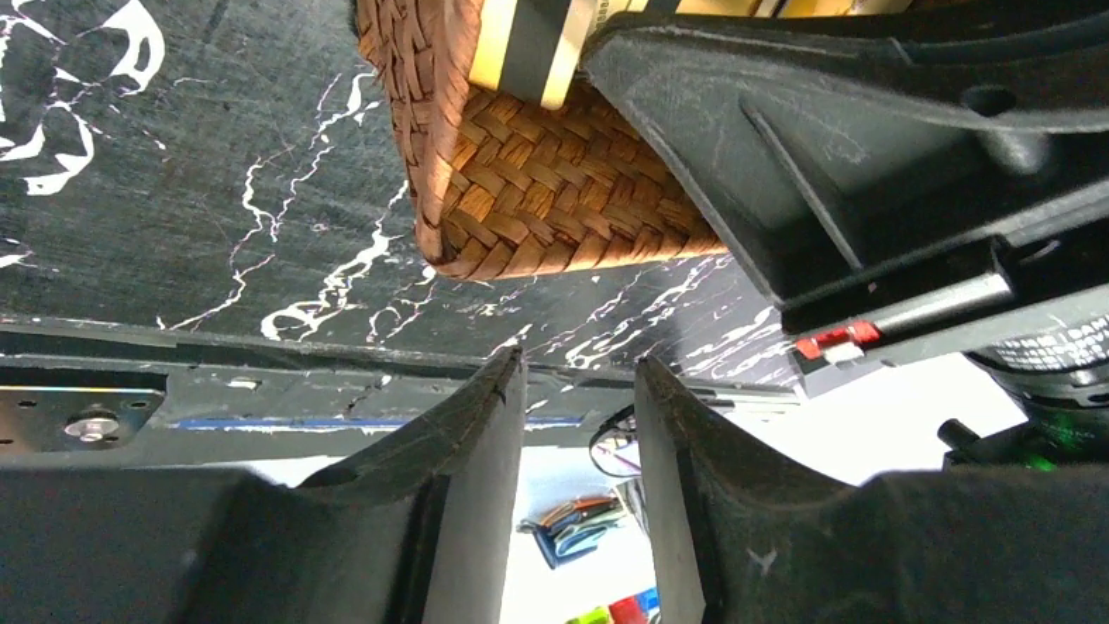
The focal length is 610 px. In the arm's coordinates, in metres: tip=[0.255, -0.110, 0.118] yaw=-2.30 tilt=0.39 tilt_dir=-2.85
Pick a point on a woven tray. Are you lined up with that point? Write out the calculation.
Woven tray: pixel (546, 195)
Where the gripper would land: (472, 78)
Offset right in the picture ≈ 0.007 m
Offset up in the picture ≈ 0.006 m, ignoring height (the point only appears below the landing spot because of the viewpoint)
Picture right, in the arm's axes = (cos(yaw), sin(yaw)) = (cos(-2.30), sin(-2.30)) = (-0.666, -0.746)
Picture up, in the arm's axes = (-sin(yaw), cos(yaw)) = (0.746, -0.666)
Move = offset right × picture right + offset up × picture up = 0.007 × (-0.666, -0.746) + 0.006 × (0.746, -0.666) = (0.000, -0.009) m
Target = tip + move = (0.255, -0.110) + (0.000, -0.009) = (0.255, -0.119) m
Length of the move = √(0.000² + (-0.009)²) = 0.009 m
Lined up (within 0.02 m)? 0.009 < 0.02, so yes
